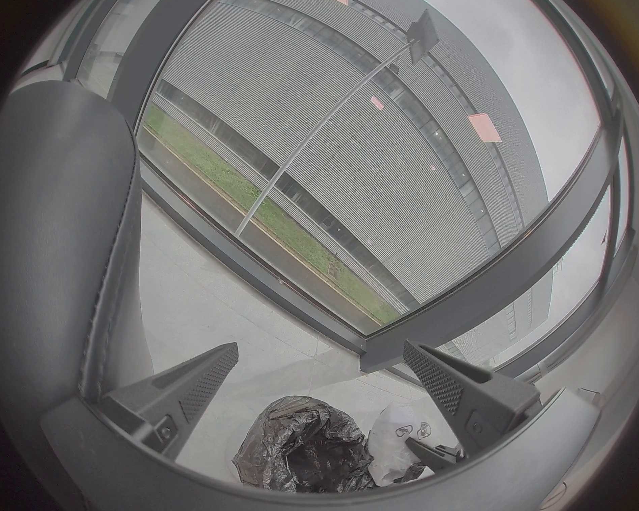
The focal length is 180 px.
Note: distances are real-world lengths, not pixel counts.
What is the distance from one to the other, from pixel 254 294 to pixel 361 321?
48.2 cm

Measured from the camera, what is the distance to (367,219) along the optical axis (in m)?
0.53

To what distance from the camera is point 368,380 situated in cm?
69.8

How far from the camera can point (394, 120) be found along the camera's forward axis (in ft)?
1.23

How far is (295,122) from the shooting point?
40.8 cm

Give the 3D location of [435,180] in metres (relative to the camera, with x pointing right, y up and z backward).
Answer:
(0.340, 0.220, -0.437)

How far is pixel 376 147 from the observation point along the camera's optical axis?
42.1cm

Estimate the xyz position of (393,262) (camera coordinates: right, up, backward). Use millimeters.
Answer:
(260, -24, -591)

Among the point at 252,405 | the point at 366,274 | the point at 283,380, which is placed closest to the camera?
the point at 252,405

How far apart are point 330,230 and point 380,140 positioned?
304 millimetres

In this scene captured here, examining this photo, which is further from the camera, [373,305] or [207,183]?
[373,305]

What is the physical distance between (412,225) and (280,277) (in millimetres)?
502

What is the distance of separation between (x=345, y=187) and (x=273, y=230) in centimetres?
27.4

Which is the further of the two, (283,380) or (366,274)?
(366,274)

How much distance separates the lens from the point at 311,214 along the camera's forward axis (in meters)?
0.54

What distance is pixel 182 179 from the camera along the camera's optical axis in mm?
513

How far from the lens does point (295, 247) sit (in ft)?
1.98

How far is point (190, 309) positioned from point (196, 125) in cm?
57.1

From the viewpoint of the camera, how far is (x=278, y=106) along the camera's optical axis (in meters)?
0.39

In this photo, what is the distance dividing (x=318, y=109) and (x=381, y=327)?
0.87 meters

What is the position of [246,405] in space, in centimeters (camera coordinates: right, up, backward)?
(-18.7, -38.3, -34.4)

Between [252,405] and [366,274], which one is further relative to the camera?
[366,274]

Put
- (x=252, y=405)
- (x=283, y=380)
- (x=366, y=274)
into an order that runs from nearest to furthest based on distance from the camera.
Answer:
(x=252, y=405)
(x=283, y=380)
(x=366, y=274)
